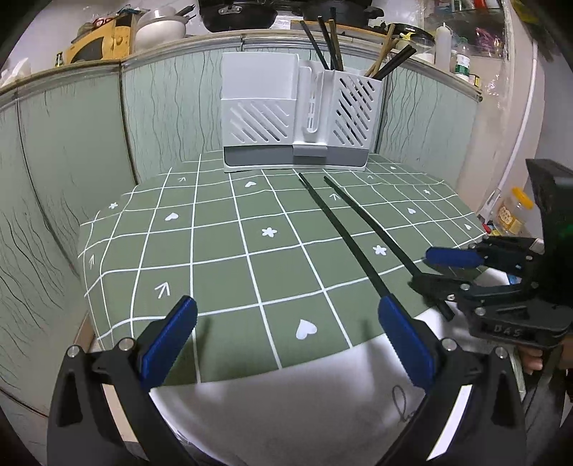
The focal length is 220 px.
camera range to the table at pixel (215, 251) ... 18.4 cm
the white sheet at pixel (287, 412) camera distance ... 9.1 cm
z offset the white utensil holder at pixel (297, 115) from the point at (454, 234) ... 5.2 cm
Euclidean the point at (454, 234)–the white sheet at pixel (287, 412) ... 28.0 cm
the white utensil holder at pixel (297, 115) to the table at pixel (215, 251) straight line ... 22.5 cm
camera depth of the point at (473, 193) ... 62.9 cm
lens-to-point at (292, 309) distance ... 14.6 cm
